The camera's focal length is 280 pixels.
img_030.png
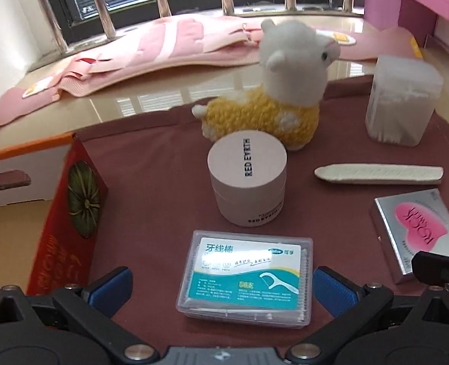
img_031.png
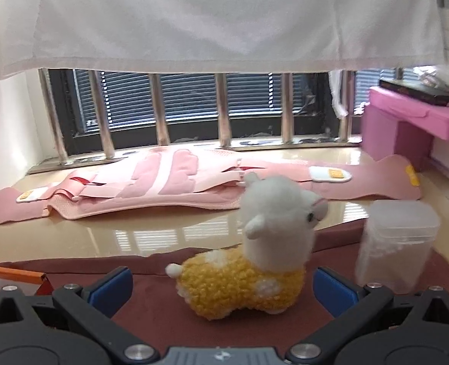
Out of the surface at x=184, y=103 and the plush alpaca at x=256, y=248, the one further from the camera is the surface at x=184, y=103.
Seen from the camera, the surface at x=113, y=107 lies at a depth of 0.676 m.
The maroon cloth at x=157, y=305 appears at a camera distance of 0.235 m.
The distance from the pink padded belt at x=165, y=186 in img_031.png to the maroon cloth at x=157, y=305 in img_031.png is 0.245 m.
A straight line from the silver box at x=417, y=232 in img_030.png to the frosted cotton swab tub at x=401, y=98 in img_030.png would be 0.120 m long.
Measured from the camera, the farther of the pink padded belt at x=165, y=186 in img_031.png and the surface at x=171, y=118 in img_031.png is the surface at x=171, y=118 in img_031.png.
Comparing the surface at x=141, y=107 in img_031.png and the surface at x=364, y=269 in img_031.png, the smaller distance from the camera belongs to the surface at x=364, y=269 in img_031.png.
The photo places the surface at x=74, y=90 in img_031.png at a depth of 0.648 m.
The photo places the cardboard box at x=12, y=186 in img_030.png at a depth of 0.244 m.
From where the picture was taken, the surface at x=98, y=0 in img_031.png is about 0.407 m away.
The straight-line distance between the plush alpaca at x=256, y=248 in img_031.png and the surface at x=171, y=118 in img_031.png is 0.547 m.
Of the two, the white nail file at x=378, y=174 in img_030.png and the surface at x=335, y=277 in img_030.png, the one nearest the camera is the surface at x=335, y=277 in img_030.png.
